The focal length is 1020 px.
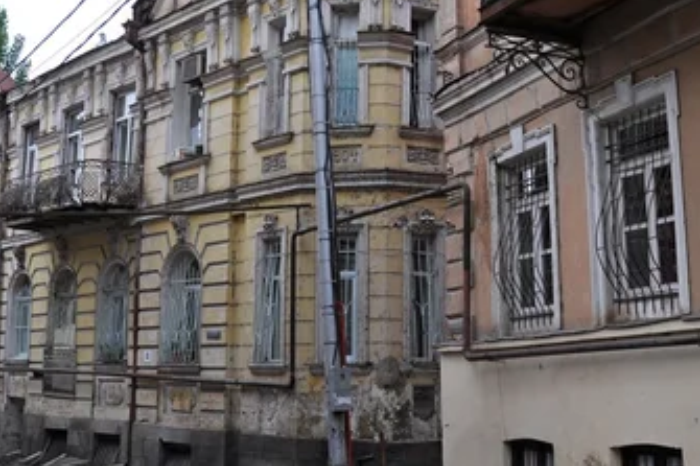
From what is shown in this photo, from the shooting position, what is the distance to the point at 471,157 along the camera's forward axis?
1200 centimetres

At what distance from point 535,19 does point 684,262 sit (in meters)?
2.85

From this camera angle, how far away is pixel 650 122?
9283mm

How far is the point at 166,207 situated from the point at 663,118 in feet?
42.0

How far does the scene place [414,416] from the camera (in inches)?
666

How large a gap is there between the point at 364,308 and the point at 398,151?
2749 mm

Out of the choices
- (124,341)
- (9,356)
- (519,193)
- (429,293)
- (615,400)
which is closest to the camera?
(615,400)

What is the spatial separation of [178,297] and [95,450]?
392 cm

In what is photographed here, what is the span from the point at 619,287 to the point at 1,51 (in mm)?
27216

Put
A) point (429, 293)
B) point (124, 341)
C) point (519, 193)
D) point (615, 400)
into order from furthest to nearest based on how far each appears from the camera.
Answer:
point (124, 341), point (429, 293), point (519, 193), point (615, 400)

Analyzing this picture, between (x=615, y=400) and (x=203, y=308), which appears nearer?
(x=615, y=400)

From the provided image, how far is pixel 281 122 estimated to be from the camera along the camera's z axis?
60.2 ft

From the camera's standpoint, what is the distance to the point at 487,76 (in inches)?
457

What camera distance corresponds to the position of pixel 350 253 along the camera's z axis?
1736cm

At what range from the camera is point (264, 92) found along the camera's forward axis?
18.6m

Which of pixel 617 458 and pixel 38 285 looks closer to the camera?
pixel 617 458

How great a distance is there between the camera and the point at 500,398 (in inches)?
431

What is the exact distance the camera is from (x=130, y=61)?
2225 centimetres

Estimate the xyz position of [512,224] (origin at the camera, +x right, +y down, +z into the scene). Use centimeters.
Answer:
(182, -9, 1136)

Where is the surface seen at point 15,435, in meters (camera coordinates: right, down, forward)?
(-7.72, 4.67, 24.32)

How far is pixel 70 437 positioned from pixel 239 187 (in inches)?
288

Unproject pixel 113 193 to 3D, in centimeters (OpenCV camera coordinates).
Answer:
(-483, -82, 2120)
